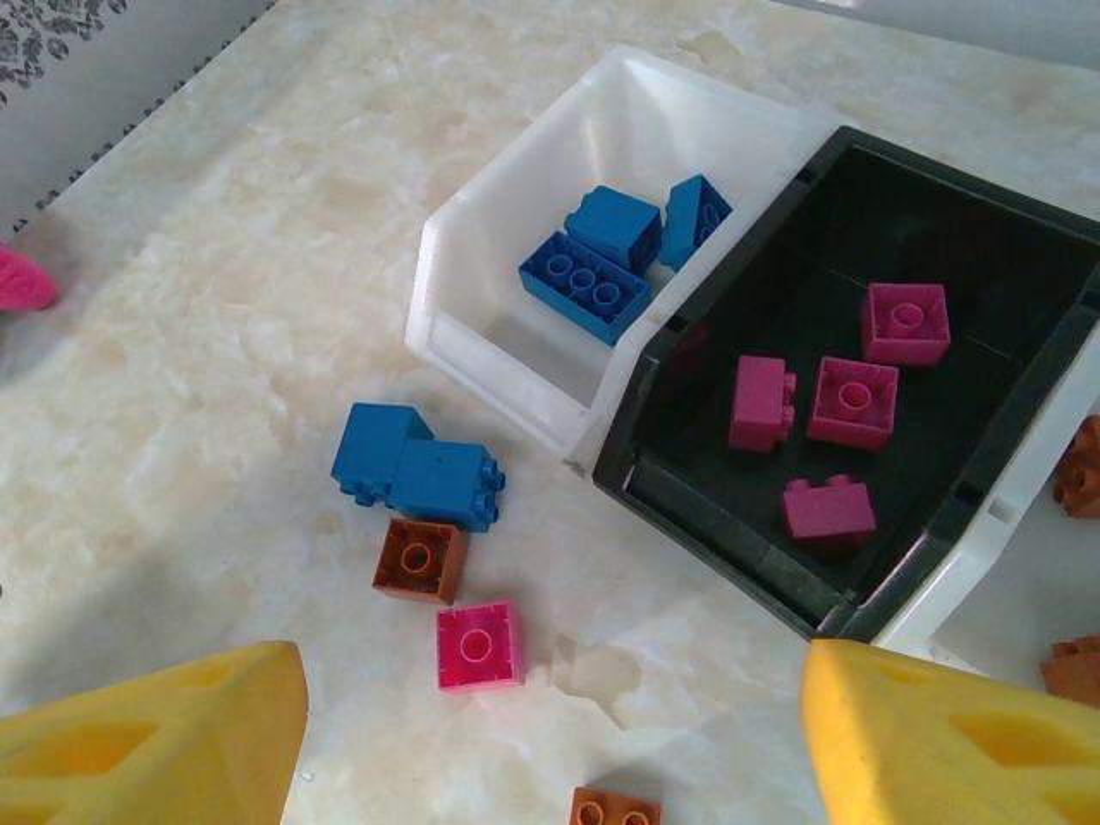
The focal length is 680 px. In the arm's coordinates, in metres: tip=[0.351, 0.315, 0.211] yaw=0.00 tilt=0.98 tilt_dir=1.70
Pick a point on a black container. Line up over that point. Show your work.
Black container: pixel (722, 499)
Spot straight below the gripper: (648, 755)
Gap right in the image ≈ 0.038 m
Gap up in the image ≈ 0.085 m
Image right, in the arm's axes = (cos(yaw), sin(yaw)) = (cos(0.00), sin(0.00)) = (1.000, 0.000)
Image up, in the arm's axes = (-sin(yaw), cos(yaw)) = (0.000, 1.000)
Move = gap right · image right + gap up · image up = 0.038 · (1.000, 0.000) + 0.085 · (0.000, 1.000) = (0.038, 0.085) m
New position = tip + move = (0.351, 0.315) + (0.038, 0.085) = (0.389, 0.400) m
Distance to move = √(0.038² + 0.085²) = 0.093 m
Lined up before the move (within 0.02 m)? 0.093 ≥ 0.02, so no
